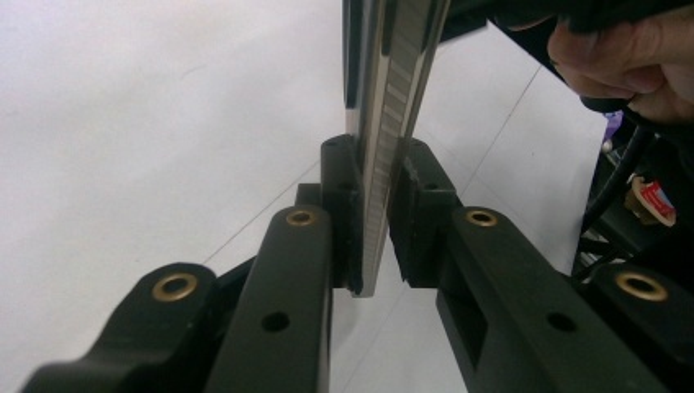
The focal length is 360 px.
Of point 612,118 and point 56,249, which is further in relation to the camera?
point 612,118

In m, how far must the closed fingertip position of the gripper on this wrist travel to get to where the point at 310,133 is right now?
0.141

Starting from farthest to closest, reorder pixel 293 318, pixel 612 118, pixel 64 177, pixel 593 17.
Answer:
pixel 612 118 → pixel 64 177 → pixel 593 17 → pixel 293 318

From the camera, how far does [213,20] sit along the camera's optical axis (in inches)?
9.93

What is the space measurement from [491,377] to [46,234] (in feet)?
0.597

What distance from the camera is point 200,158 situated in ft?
0.654

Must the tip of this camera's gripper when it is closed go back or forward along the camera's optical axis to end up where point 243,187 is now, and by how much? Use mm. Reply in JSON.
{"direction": "forward", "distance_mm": 94}

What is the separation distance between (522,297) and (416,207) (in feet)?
0.108

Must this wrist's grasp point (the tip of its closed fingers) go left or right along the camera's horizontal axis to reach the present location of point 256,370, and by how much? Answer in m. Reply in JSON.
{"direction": "left", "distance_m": 0.016}

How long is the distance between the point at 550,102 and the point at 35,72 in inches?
17.88

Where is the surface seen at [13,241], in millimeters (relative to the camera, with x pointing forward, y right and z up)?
(148, -140, -19)

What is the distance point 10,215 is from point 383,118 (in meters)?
0.169

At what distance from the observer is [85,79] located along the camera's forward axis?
194mm

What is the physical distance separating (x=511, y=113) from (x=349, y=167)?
31.8 centimetres

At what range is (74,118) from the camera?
181 mm

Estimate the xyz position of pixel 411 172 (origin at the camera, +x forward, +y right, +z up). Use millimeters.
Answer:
(91, 16, 6)

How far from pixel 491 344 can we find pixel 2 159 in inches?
8.31

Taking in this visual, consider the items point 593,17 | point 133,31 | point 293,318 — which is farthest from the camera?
point 133,31

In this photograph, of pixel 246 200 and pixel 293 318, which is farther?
pixel 246 200

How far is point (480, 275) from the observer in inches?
2.50

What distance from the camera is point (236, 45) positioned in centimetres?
25.0

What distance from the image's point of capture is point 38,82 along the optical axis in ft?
0.599

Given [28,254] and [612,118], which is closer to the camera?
[28,254]

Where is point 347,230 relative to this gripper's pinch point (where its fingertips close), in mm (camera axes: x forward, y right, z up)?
(-20, -5, -13)

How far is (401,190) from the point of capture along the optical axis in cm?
9.4

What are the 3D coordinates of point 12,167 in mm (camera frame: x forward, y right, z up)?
(160, -152, 13)

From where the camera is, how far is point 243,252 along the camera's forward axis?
0.185 m
